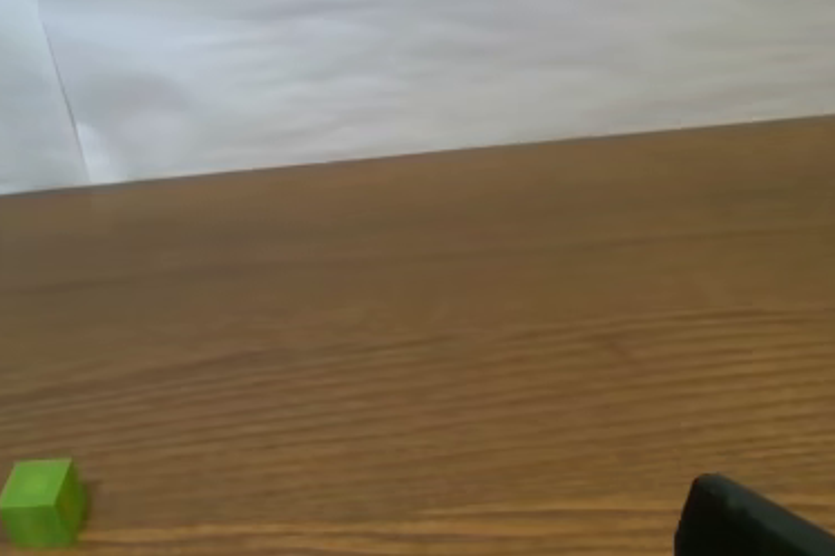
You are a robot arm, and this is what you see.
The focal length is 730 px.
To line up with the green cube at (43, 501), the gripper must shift left.
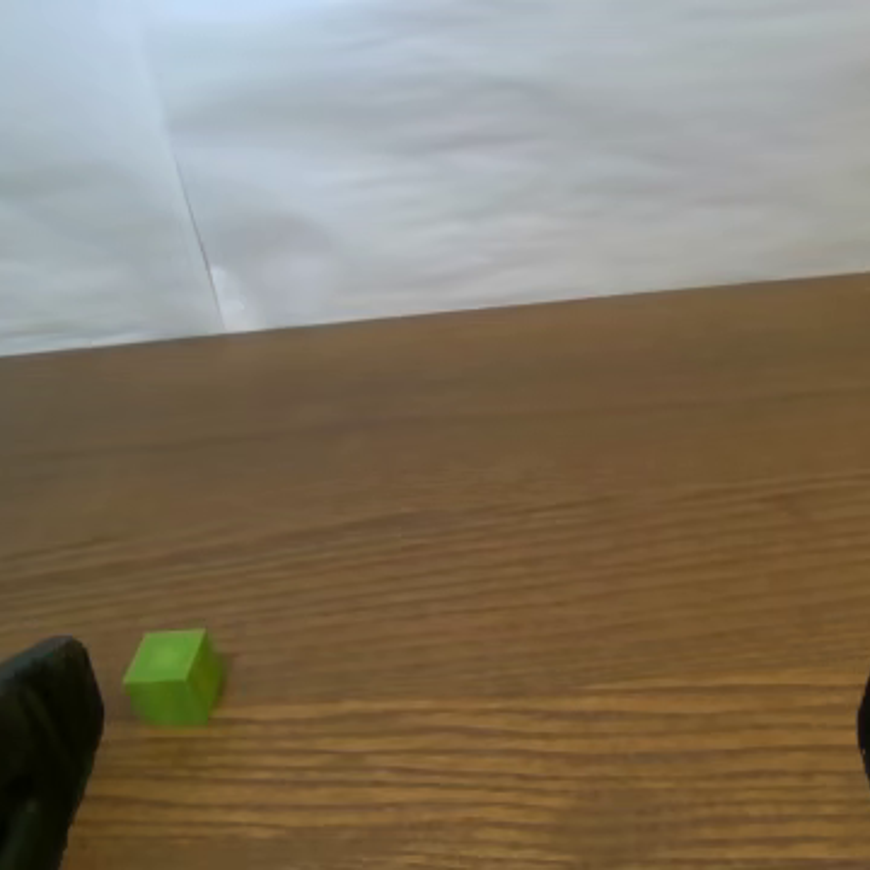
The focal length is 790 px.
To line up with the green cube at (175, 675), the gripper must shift left.
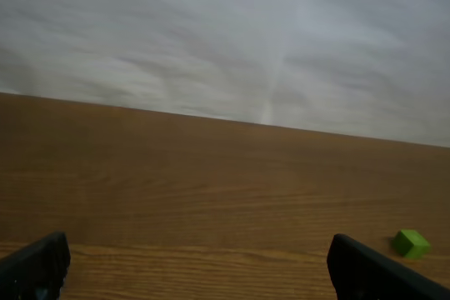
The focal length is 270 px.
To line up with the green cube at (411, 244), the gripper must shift right.
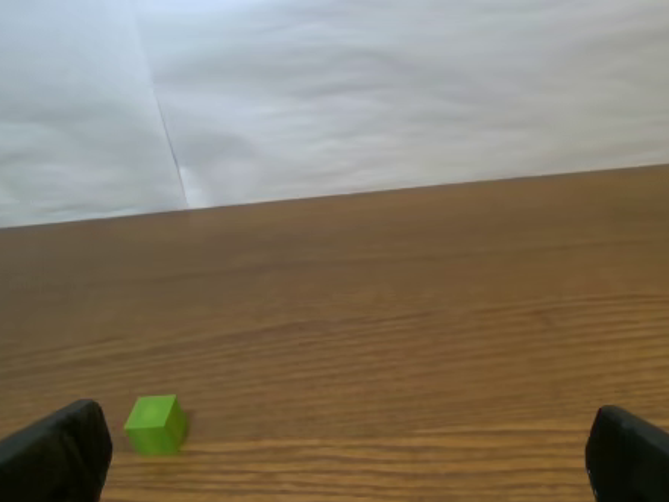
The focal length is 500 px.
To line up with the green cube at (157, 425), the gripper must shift left.
